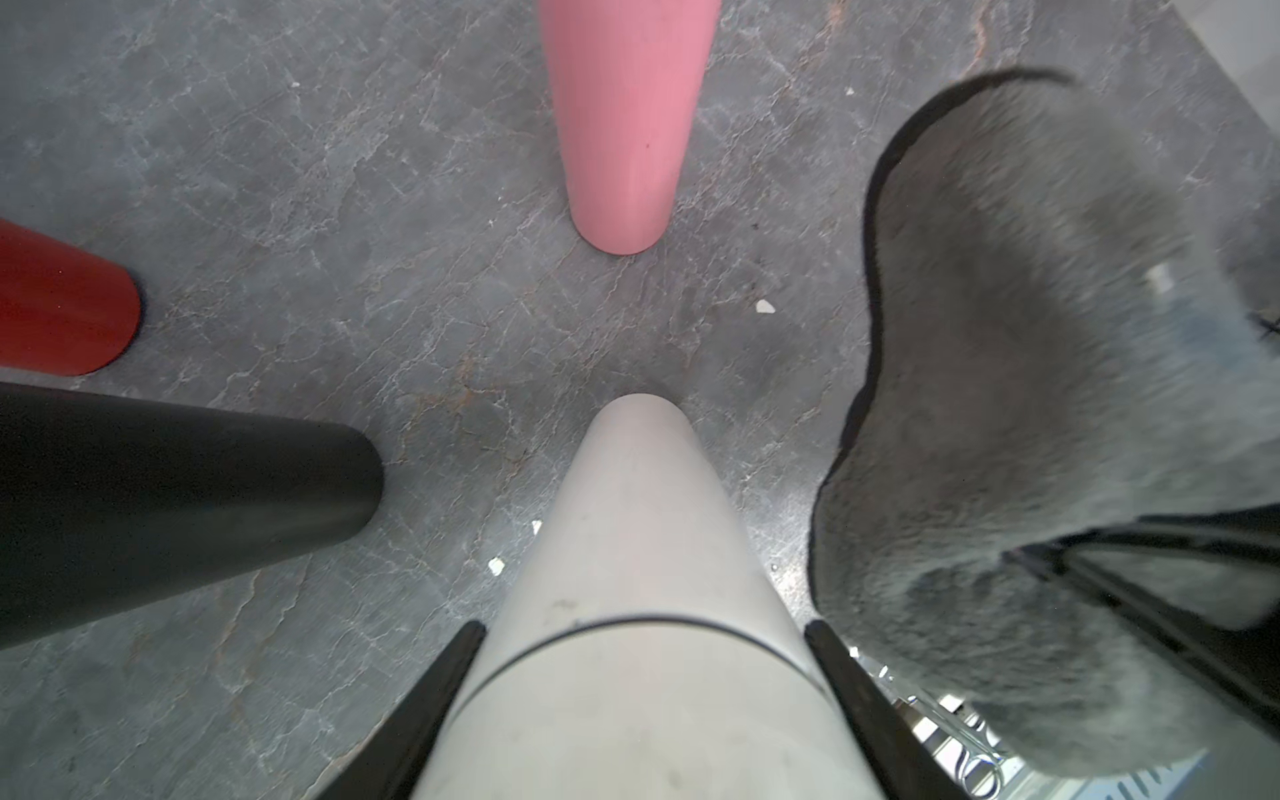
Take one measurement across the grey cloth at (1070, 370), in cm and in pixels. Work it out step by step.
Physical span ≈ 14.1 cm
Edge pixels: (1006, 742), (1113, 121)
Apparent span = √((1113 − 1006)² + (742 − 121)²) = 630 px
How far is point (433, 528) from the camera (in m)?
0.251
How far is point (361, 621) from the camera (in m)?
0.242
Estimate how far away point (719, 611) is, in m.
0.070
